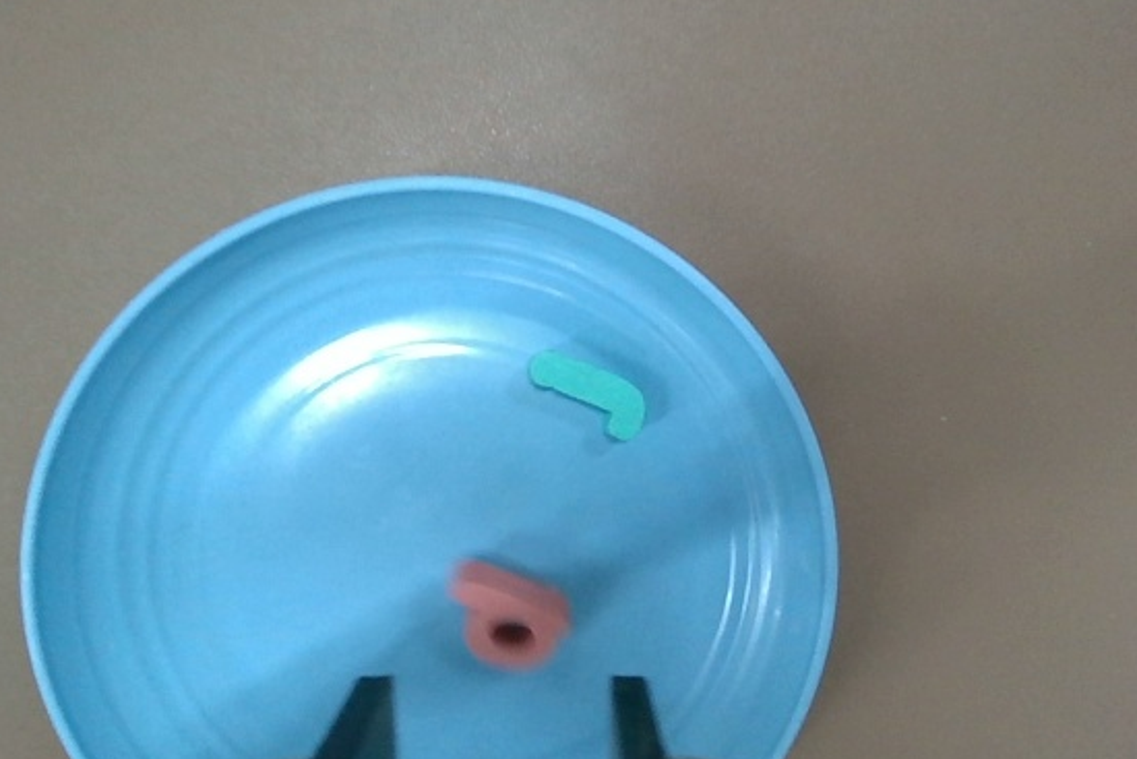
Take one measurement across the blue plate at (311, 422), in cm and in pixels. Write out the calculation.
Real size ≈ 19.5 cm
Edge pixels: (69, 389), (813, 690)
Size in pixels = √((813 - 69)² + (690 - 389)²) = 803 px
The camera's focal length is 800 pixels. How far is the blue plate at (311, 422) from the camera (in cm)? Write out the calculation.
Depth = focal length · real size / size in pixels = 800 · 19.5 / 803 = 19.4 cm
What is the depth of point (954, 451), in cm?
22.9
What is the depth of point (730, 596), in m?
0.215
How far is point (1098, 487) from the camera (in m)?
0.233
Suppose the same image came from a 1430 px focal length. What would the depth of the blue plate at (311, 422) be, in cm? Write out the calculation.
Depth = focal length · real size / size in pixels = 1430 · 19.5 / 803 = 34.7 cm
